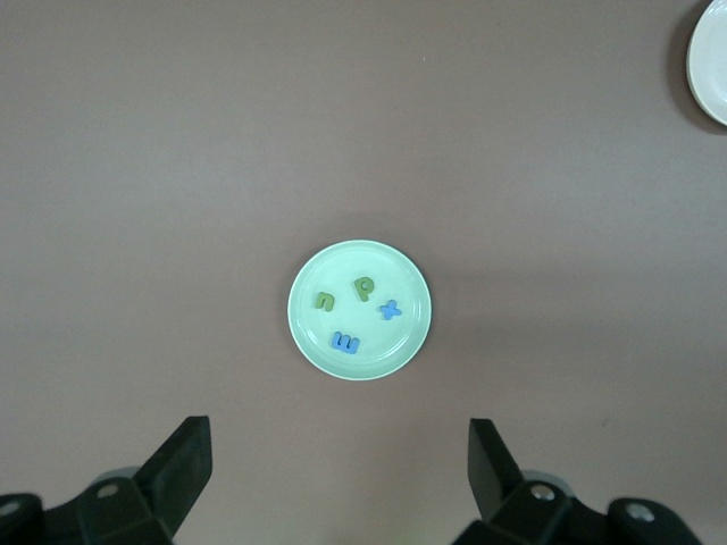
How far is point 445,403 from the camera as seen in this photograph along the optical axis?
0.66 meters

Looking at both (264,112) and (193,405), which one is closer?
(264,112)

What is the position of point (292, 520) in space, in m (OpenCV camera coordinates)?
(-0.116, 0.379, 0.681)

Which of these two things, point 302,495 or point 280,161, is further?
point 302,495

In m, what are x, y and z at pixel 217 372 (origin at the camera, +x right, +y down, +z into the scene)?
(-0.220, 0.141, 0.647)

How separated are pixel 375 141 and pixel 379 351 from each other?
11.74 inches

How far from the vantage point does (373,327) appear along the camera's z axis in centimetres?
63.9

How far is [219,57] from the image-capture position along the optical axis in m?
0.59

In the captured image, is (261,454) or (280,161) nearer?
(280,161)

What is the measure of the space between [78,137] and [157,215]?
0.478ft

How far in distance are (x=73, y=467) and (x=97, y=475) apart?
37 mm

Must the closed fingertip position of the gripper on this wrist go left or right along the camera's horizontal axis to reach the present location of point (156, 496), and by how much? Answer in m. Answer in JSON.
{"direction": "left", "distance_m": 0.045}

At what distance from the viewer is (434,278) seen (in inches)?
25.05

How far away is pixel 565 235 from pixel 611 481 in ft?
1.30

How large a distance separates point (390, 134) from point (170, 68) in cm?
30.9

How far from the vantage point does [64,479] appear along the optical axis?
2.171ft

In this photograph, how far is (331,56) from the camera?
0.59m

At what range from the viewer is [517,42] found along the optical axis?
23.49 inches

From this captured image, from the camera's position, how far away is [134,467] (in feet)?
2.18

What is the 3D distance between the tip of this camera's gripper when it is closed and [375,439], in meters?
0.54

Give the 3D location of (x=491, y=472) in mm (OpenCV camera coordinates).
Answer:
(34, 54, 121)

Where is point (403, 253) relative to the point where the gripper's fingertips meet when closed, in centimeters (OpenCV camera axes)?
(6.3, -9.6, 46.6)

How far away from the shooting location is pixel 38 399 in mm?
645

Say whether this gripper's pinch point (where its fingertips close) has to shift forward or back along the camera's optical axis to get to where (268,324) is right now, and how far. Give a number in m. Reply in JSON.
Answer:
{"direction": "forward", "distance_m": 0.474}

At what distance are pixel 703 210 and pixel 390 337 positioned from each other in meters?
0.49
